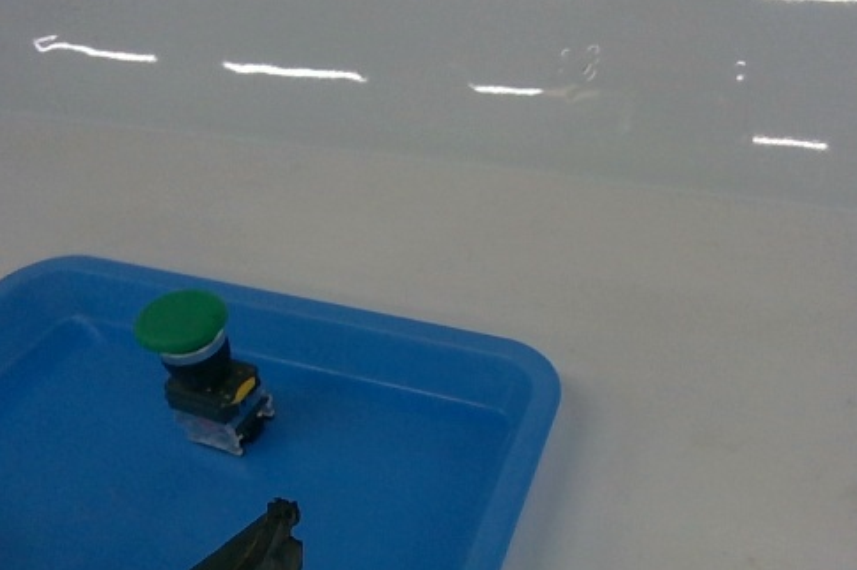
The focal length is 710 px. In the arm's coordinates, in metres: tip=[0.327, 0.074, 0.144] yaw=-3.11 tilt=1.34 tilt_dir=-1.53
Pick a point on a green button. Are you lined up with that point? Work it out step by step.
Green button: pixel (186, 319)
Spot straight below the gripper: below the picture
Error right in the picture ~ -0.156 m
Error up in the picture ~ 0.173 m
Picture right, in the arm's axes = (cos(yaw), sin(yaw)) = (cos(-3.11), sin(-3.11)) = (-1.000, -0.032)
Picture up, in the arm's axes = (-sin(yaw), cos(yaw)) = (0.032, -1.000)
Move = error right * picture right + error up * picture up = -0.156 * (-1.000, -0.032) + 0.173 * (0.032, -1.000) = (0.162, -0.168) m
New position = tip + move = (0.327, 0.074) + (0.162, -0.168) = (0.489, -0.094) m
Length of the move = sqrt(0.162**2 + (-0.168)**2) = 0.233 m
Lined up (within 0.02 m)? 0.233 >= 0.02, so no
